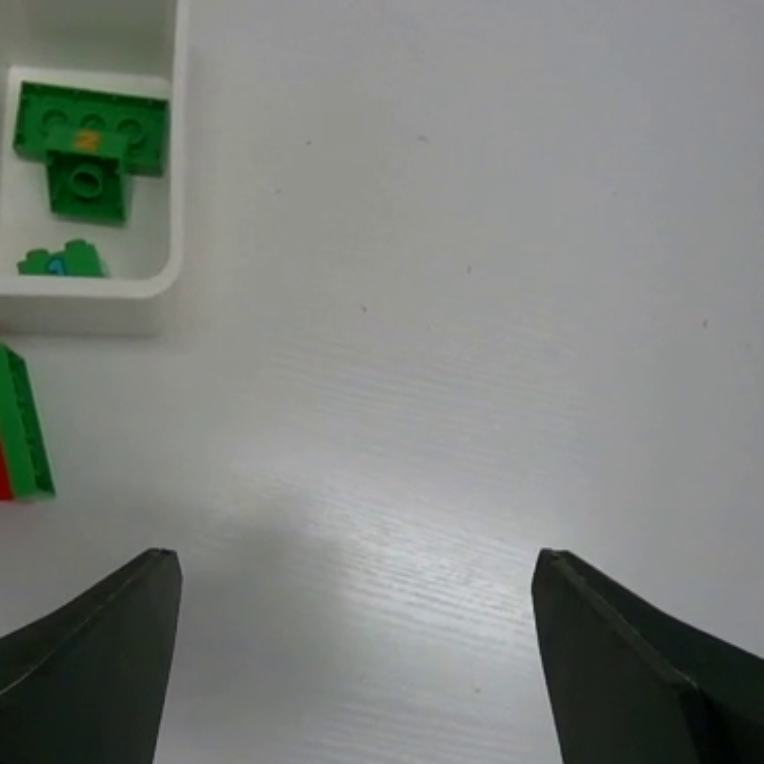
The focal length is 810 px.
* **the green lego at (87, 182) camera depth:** 35.0 centimeters
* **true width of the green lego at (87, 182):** 3.1 centimeters
